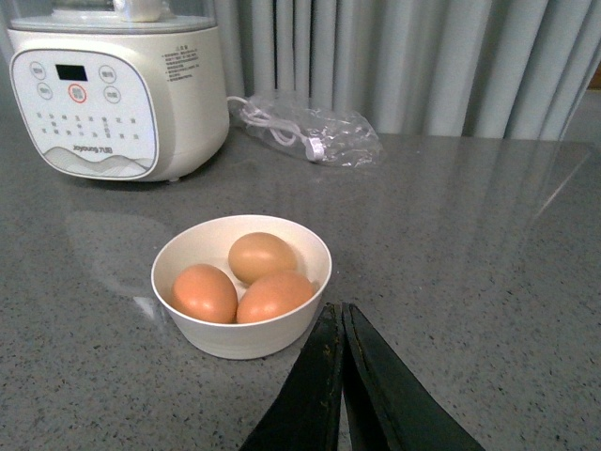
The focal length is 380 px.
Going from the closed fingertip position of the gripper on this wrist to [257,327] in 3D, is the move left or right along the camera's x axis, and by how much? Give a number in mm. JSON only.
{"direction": "left", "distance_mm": 32}

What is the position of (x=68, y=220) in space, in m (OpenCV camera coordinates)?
(-0.239, -0.010, 0.380)

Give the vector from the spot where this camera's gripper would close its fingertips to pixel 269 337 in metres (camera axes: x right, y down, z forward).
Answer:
(-0.027, 0.041, 0.119)

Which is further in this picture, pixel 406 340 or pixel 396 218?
pixel 396 218

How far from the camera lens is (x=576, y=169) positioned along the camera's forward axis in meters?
0.523

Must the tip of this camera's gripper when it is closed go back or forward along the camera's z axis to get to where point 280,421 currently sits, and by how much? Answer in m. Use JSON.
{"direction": "back", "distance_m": 0.040}

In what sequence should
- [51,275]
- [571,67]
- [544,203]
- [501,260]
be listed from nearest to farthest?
[51,275], [501,260], [544,203], [571,67]

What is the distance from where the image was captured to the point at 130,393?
0.718 feet

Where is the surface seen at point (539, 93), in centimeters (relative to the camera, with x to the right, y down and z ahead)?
(38.5, -22.1, 59.8)

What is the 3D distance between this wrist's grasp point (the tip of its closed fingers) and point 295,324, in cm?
13.1

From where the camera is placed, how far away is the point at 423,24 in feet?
1.886

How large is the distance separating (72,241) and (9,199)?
0.136 metres

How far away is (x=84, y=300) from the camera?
0.283 metres

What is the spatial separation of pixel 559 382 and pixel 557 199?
29.1 centimetres

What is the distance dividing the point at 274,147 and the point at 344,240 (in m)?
0.258

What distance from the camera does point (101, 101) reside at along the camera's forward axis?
368 mm

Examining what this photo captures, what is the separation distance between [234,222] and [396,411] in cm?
24.7

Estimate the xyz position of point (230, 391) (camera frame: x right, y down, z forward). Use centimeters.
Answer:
(-4.2, 9.6, 22.2)

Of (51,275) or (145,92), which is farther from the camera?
(145,92)

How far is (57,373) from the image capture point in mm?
230

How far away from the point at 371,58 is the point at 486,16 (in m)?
0.175

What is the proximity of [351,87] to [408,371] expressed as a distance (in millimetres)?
598

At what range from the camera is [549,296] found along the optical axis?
299 mm

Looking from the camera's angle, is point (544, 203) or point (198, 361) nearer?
point (198, 361)

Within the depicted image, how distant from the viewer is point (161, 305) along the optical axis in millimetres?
280

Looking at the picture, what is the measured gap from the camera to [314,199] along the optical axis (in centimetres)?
43.3

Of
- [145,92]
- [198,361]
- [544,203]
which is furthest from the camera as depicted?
[544,203]
